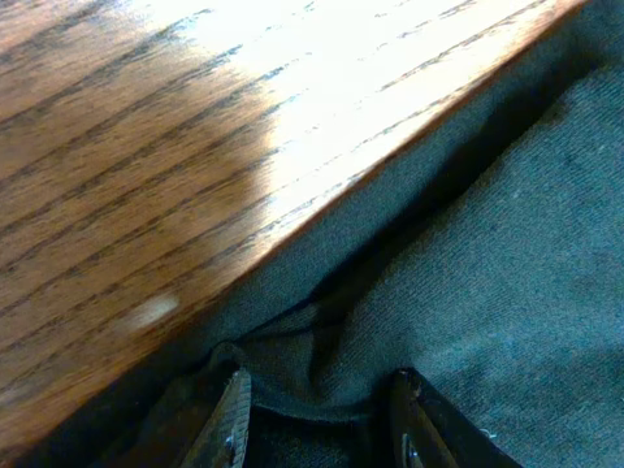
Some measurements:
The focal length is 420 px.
The depth of the dark cloth seen at (531, 260) is 11 centimeters.
Out of point (469, 433) and point (589, 430), the one further from the camera is point (589, 430).
The distance from point (443, 77) to the dark cloth seen at (531, 260) is 5 centimeters.
The actual distance between point (469, 433) and point (589, 430) is close to 9 centimeters.
The depth of point (589, 38) is 10 centimeters.
Relative to the camera, point (198, 154) sits at a depth of 9 centimeters.
From the lens, point (602, 330) is about 12 centimeters away.
